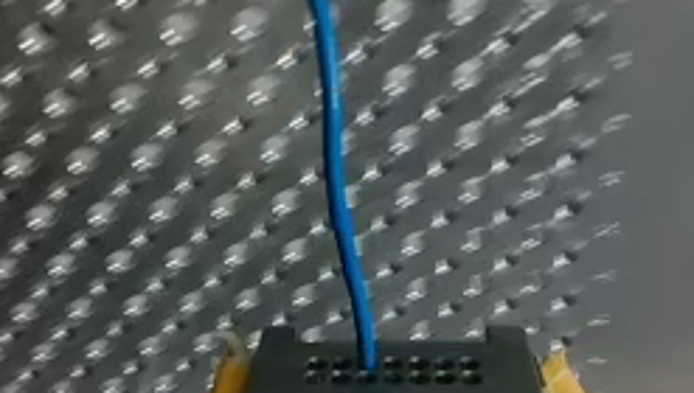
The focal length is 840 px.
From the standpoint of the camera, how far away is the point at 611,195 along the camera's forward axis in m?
0.27

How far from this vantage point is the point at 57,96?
0.26m

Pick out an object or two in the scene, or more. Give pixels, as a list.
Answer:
- blue cable (335, 130)
- black perforated block (391, 385)

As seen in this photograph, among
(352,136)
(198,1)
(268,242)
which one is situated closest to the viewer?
(198,1)

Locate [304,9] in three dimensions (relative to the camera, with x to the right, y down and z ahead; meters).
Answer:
(-0.011, -0.051, 0.237)

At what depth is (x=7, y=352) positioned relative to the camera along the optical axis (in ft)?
1.03

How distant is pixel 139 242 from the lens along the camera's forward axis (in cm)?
28.5

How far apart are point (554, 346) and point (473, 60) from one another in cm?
11.8

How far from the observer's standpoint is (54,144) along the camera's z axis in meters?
0.27

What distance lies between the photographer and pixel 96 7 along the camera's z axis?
0.24m

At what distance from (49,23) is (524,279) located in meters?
0.17

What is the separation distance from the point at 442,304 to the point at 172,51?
124mm

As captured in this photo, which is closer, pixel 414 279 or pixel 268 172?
pixel 268 172

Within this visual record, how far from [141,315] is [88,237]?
0.120 ft

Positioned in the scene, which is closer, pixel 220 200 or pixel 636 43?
pixel 636 43

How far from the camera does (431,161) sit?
0.26 m

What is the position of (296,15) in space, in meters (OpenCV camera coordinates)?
(-0.014, -0.050, 0.238)

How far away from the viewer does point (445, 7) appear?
9.27 inches
